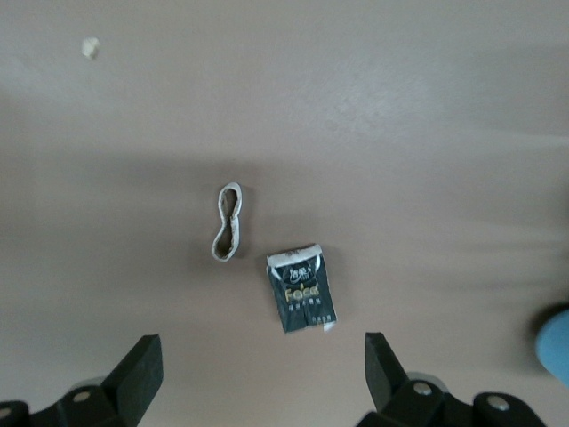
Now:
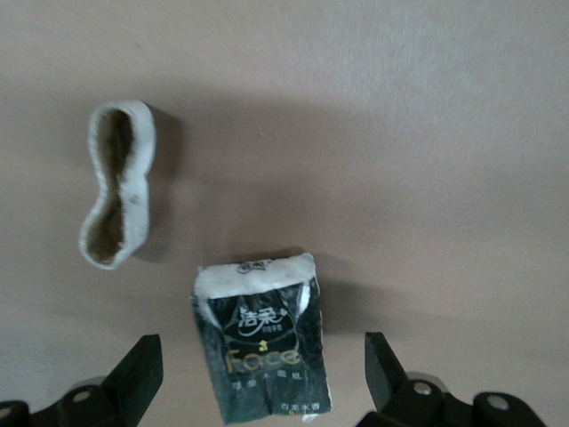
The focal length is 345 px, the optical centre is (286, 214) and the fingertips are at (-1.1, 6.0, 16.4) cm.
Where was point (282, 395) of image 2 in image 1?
[312, 313]
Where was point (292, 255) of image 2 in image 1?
[310, 246]
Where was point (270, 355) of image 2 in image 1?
[305, 290]
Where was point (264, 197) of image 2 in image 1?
[294, 220]
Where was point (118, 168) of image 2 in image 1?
[230, 213]
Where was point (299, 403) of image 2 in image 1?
[320, 315]
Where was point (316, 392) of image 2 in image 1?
[328, 310]
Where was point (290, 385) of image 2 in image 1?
[315, 307]
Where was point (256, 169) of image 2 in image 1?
[289, 207]
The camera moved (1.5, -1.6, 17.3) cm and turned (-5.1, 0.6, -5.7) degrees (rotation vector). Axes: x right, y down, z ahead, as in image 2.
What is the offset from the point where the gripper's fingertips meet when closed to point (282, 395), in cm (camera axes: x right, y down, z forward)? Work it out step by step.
Same point in image 1: (312, 313)
Lens distortion: small
With the camera's turn undone = (312, 313) rotated by (5.1, -0.6, 5.7) degrees = (300, 282)
Shift in y = 282 - 395 = -113 px
Pixels from centre = 282 - 214 = 68 px
Depth = (focal length * move down - pixels from centre * move ahead) / shift = (345 * (-1.6) - 68 * 17.3) / (-113) = (-552 - 1176.4) / (-113) = -1728.4 / (-113) = 15.3 cm
Right of the camera = (x - centre x) * depth / focal length = (282 - 286) * 15.3 / 345 = -0.2 cm
Down from the camera = (y - centre y) * depth / focal length = (395 - 214) * 15.3 / 345 = 8.0 cm
Offset = (right, down, depth) - fingertips = (-0.2, 8.0, 15.3) - (-1.1, 6.0, 16.4) = (0.9, 2.0, -1.1) cm
Between the fingers? no
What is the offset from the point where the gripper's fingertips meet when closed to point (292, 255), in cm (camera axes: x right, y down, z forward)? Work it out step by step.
Same point in image 1: (310, 246)
Lens distortion: small
With the camera's turn undone = (310, 246) rotated by (5.1, -0.6, 5.7) degrees = (305, 217)
Shift in y = 217 - 255 = -38 px
Pixels from centre = 217 - 214 = 3 px
Depth = (focal length * move down - pixels from centre * move ahead) / shift = (345 * (-1.6) - 3 * 17.3) / (-38) = (-552 - 51.9) / (-38) = -603.9 / (-38) = 15.9 cm
Right of the camera = (x - centre x) * depth / focal length = (292 - 286) * 15.9 / 345 = 0.3 cm
Down from the camera = (y - centre y) * depth / focal length = (255 - 214) * 15.9 / 345 = 1.9 cm
Offset = (right, down, depth) - fingertips = (0.3, 1.9, 15.9) - (-1.1, 6.0, 16.4) = (1.4, -4.1, -0.5) cm
Between the fingers? no
